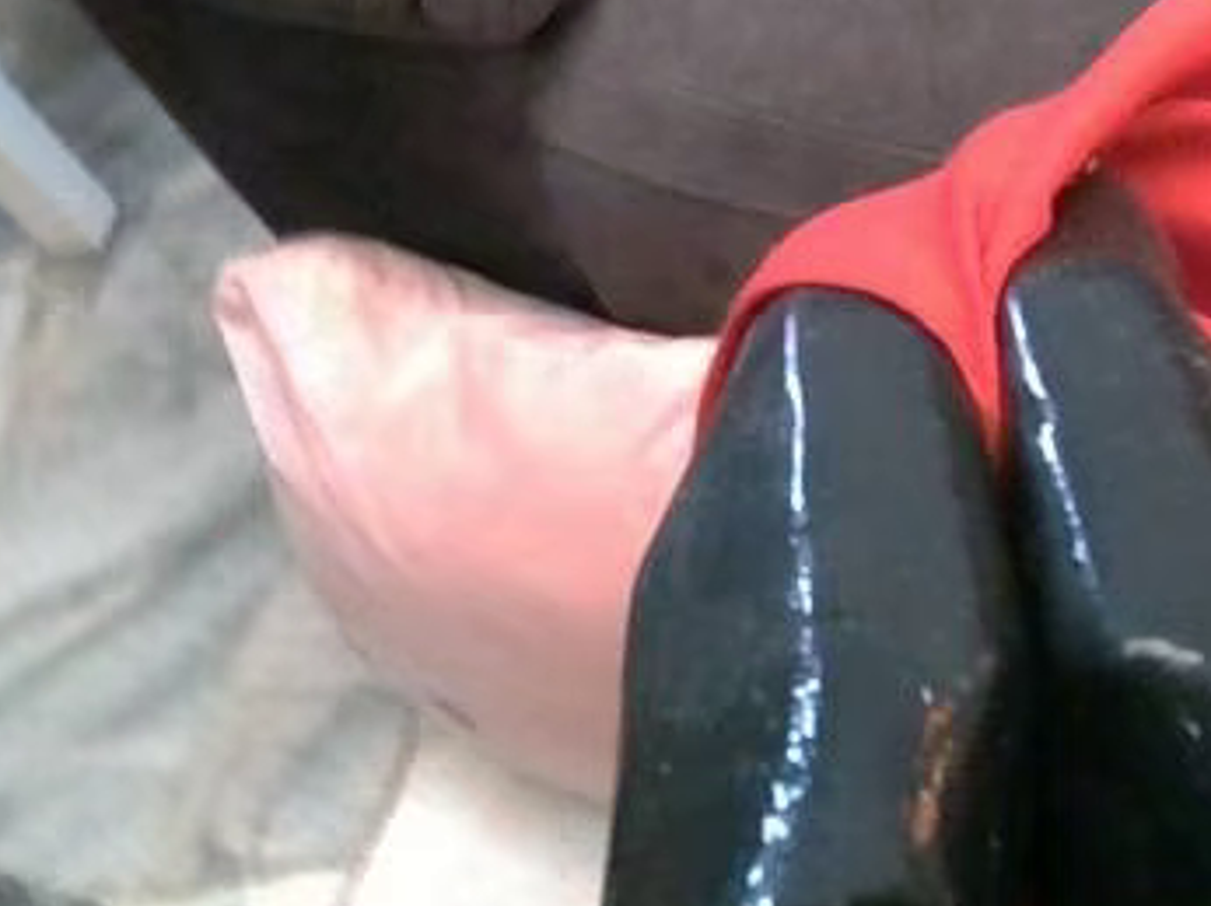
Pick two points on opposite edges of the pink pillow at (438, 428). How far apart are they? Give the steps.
Physical size ≈ 18.0 cm
Edges: (382, 668), (474, 276)
Size in pixels = √((474 − 382)² + (668 − 276)²) = 403 px
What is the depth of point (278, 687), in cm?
83.5
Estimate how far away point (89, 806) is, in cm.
81.5
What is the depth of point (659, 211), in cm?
53.1
